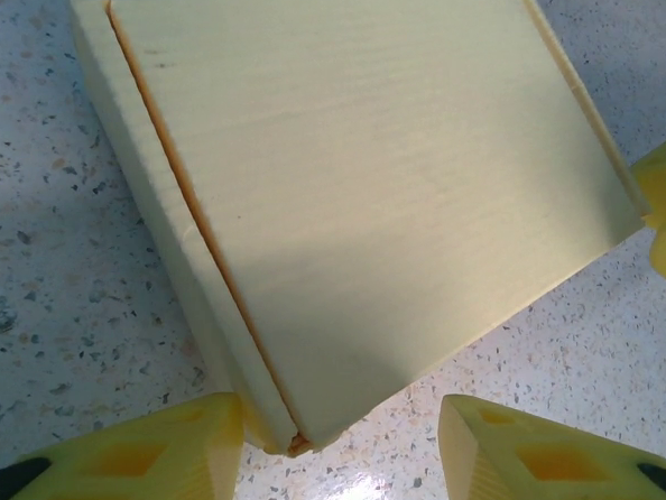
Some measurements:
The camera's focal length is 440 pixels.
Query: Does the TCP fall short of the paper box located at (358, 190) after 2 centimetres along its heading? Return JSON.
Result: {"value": true}
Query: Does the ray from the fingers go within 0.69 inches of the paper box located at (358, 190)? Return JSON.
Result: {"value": false}
